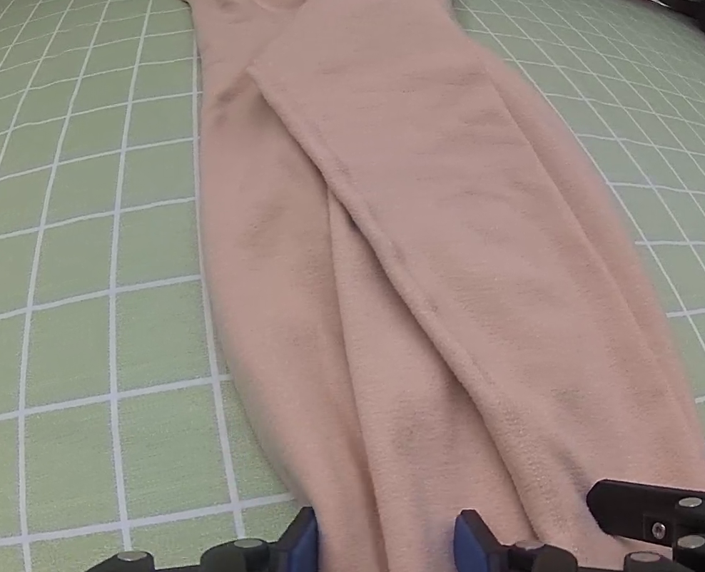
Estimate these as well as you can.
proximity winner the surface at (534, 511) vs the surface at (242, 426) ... the surface at (534, 511)
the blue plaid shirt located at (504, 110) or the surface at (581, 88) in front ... not in frame
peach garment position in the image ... (428, 234)
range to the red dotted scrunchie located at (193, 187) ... not in view
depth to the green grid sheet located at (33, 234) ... 0.215m
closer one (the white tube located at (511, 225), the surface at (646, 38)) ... no white tube in view
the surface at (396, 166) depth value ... 0.225m
